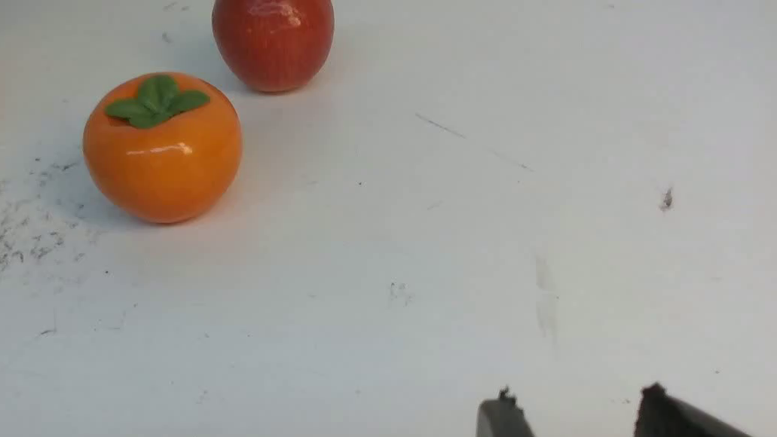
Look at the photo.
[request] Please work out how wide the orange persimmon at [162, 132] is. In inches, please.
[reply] In reality, the orange persimmon at [162, 132] is 3.1 inches wide.
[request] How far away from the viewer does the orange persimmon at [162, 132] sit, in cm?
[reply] The orange persimmon at [162, 132] lies at roughly 33.1 centimetres from the camera.
